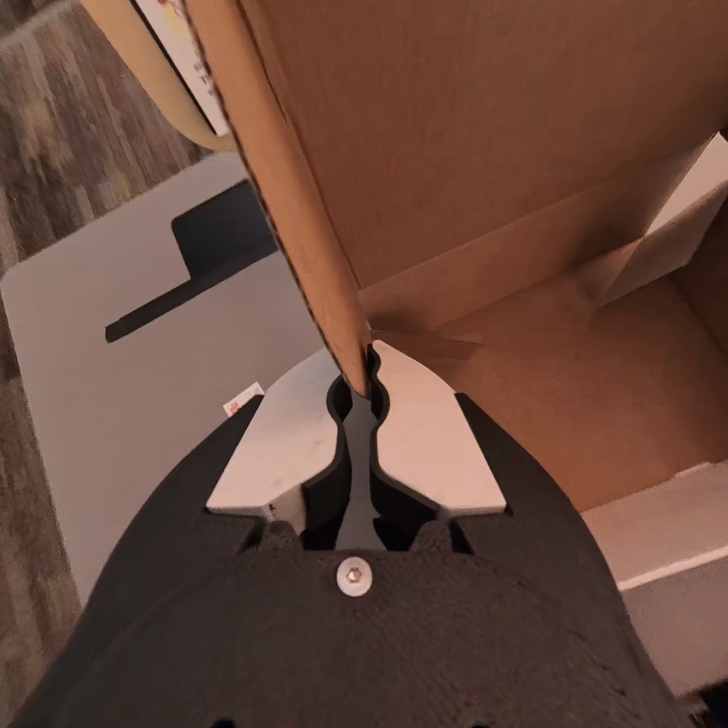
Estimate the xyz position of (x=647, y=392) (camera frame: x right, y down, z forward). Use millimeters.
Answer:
(282, 28, 304)

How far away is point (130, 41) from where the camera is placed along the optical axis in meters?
0.201

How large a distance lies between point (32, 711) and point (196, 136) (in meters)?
0.327

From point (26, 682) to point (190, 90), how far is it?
1.929 metres

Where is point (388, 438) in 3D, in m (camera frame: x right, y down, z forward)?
(0.006, 0.019, 0.080)

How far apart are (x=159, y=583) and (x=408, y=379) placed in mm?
77

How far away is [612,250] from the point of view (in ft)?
1.069

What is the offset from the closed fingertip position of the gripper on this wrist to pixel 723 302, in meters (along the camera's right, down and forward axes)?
(0.319, -0.045, 0.127)

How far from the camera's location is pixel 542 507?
64 mm

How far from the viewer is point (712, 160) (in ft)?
1.074

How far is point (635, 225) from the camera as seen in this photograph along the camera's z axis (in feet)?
0.979

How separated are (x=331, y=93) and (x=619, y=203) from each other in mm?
272

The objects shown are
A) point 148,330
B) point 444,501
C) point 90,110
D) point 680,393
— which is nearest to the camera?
point 444,501

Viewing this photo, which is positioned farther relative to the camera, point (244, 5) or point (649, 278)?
point (649, 278)

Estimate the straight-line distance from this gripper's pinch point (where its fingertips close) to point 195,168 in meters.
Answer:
0.450

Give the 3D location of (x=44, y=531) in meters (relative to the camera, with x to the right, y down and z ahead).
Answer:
(-1.224, 0.641, 1.169)

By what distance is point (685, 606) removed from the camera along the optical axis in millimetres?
277

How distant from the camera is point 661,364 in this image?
1.000ft

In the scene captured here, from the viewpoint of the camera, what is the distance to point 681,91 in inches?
6.68

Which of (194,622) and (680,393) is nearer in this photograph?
(194,622)

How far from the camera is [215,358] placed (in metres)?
0.378

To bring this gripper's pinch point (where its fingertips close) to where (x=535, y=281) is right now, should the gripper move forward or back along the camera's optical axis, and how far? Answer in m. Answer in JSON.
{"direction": "forward", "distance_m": 0.182}

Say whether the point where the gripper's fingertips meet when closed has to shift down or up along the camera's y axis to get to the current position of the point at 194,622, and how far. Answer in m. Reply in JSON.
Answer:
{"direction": "down", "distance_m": 0.047}

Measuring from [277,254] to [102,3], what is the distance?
222mm

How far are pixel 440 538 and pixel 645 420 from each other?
35.8cm

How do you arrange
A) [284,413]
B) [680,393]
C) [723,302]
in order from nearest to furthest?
[284,413] < [723,302] < [680,393]

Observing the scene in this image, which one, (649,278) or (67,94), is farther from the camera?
(67,94)
